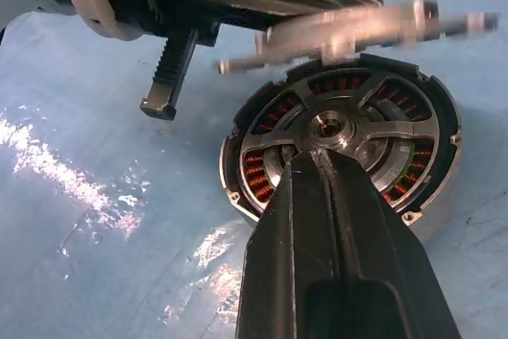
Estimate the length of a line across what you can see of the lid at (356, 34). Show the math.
True span ≈ 1.5 cm
Endpoints: (352, 7), (359, 50)
Span in pixels = √((359 - 352)² + (50 - 7)²) = 44 px
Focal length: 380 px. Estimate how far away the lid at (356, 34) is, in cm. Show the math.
Depth = focal length × true span / span in pixels = 380 × 1.5 / 44 = 13.0 cm
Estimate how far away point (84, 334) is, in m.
0.170
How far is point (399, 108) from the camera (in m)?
0.153
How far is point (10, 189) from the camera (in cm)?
26.0
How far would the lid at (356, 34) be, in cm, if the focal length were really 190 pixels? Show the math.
Depth = focal length × true span / span in pixels = 190 × 1.5 / 44 = 6.5 cm
